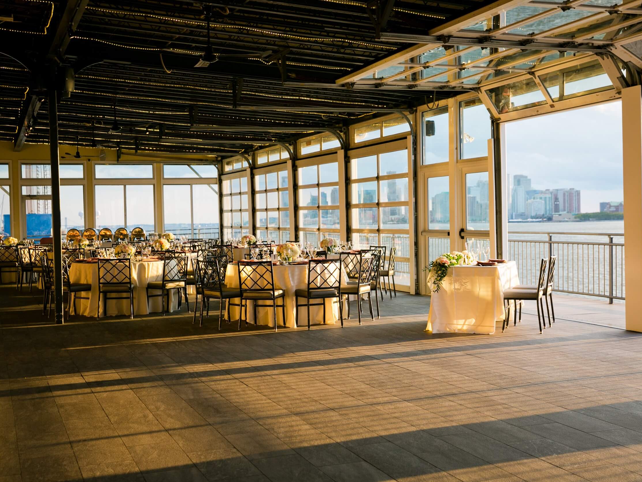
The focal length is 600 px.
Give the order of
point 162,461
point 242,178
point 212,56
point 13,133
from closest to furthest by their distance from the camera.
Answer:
point 162,461 → point 212,56 → point 13,133 → point 242,178

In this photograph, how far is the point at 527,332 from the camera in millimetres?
7640

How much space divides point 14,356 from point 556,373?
5870 millimetres

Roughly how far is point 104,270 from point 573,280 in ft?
26.2

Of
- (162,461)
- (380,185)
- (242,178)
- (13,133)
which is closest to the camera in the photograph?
(162,461)

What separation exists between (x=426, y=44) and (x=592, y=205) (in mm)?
47202

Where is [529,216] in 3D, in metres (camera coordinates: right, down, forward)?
(18.70, -2.19, 53.61)

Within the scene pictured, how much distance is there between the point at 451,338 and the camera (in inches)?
292

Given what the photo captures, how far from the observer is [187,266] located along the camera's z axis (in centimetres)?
1155

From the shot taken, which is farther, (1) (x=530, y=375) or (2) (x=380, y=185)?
(2) (x=380, y=185)

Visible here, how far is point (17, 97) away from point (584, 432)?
12.0 m

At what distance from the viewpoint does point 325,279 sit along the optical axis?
8.71 meters

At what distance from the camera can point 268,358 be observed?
6.60 metres

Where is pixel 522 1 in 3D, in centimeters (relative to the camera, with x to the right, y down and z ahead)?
(178, -212, 528)

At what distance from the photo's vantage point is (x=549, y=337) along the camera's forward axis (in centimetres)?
725

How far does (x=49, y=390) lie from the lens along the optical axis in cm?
548

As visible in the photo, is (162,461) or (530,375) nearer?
(162,461)

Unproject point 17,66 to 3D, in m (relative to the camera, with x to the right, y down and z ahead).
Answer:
(-4.73, -2.72, 9.47)

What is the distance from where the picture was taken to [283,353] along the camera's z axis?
683 cm

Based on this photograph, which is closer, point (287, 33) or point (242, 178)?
point (287, 33)

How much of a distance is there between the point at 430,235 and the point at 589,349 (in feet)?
17.3

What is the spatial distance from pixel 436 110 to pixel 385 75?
3.06 metres

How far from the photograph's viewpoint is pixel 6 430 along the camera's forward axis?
4398 mm
